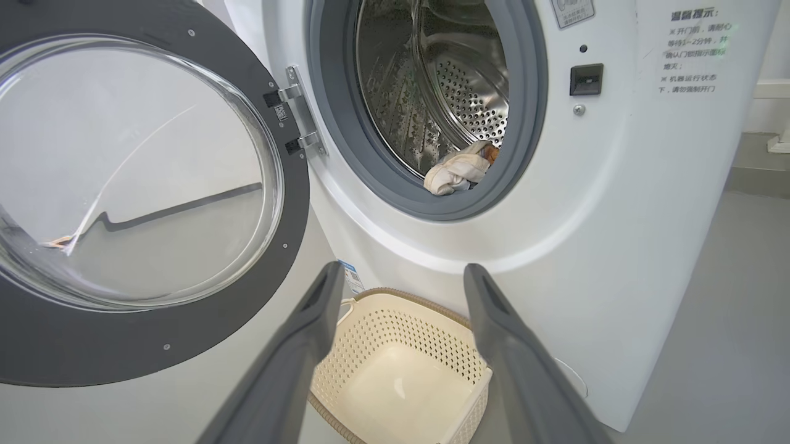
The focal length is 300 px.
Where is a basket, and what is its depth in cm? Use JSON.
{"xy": [399, 389], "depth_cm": 53.5}
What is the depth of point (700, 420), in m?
0.366
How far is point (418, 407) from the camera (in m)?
0.498
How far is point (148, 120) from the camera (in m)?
0.360
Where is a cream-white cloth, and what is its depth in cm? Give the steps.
Pixel: (461, 167)
Endpoints: (424, 186), (486, 159)
Span in pixels = sqrt((486 - 424)**2 + (186 - 159)**2) = 68 px
Physical span ~ 9.5 cm
Depth = focal length * physical span / span in pixels = 300 * 9.5 / 68 = 41.9 cm
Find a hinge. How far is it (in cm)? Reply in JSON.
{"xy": [289, 94], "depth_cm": 45.3}
